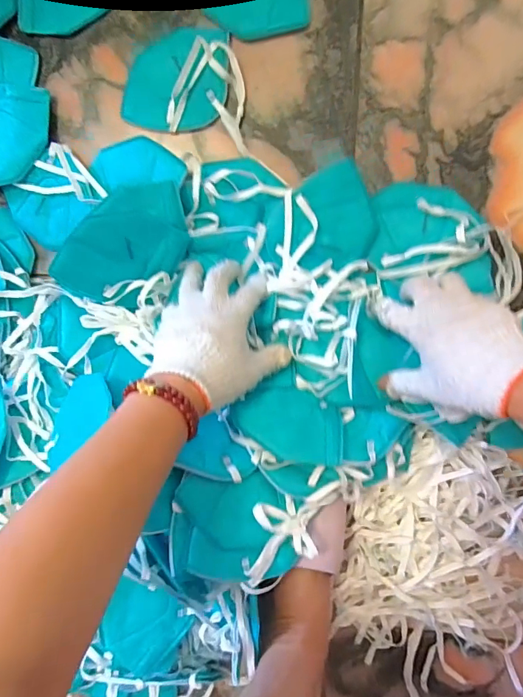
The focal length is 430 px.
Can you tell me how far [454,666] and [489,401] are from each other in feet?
1.23

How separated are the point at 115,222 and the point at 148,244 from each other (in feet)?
0.13

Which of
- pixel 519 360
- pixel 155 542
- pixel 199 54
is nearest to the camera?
pixel 519 360

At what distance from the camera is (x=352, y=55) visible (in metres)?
0.45

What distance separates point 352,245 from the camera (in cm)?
44.7

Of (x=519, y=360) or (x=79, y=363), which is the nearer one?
(x=519, y=360)

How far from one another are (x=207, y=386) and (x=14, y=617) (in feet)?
0.64

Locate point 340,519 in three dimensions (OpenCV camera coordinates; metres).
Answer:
(0.084, 0.182, 0.453)

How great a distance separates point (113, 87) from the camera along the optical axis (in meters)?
0.48

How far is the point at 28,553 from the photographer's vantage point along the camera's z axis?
0.23 meters

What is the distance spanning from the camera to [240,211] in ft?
1.51

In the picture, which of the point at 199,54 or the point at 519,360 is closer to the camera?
the point at 519,360

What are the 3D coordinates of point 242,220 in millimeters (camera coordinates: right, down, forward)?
(-20, -139, 463)

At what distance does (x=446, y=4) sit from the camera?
17.16 inches

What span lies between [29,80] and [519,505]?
0.72m

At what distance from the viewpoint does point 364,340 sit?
44.1 centimetres

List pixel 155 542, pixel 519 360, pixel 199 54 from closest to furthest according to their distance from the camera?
pixel 519 360
pixel 155 542
pixel 199 54

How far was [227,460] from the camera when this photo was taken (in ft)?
1.34

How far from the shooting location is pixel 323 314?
0.44 meters

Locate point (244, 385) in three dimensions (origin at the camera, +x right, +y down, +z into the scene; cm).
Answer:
(-1.5, 3.4, 39.2)

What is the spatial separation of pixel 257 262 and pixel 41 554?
13.05 inches

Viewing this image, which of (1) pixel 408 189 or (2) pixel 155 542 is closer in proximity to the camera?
(2) pixel 155 542

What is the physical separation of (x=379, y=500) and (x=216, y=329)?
0.859 ft
